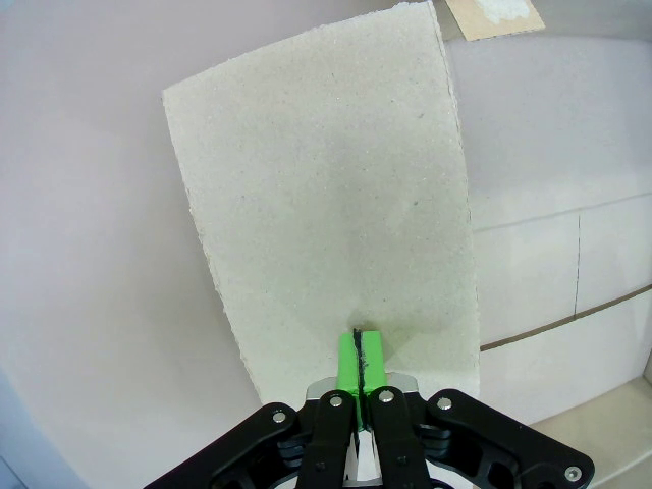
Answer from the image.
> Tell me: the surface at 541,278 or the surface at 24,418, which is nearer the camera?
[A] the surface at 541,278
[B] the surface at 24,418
[A] the surface at 541,278
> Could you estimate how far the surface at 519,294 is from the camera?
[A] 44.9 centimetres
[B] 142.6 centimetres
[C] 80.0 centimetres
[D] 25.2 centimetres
[D] 25.2 centimetres
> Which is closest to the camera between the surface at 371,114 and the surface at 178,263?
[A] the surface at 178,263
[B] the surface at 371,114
[B] the surface at 371,114
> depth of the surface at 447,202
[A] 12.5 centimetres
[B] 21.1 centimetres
[A] 12.5 centimetres
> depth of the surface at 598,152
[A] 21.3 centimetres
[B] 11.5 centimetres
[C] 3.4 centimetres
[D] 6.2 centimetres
[A] 21.3 centimetres
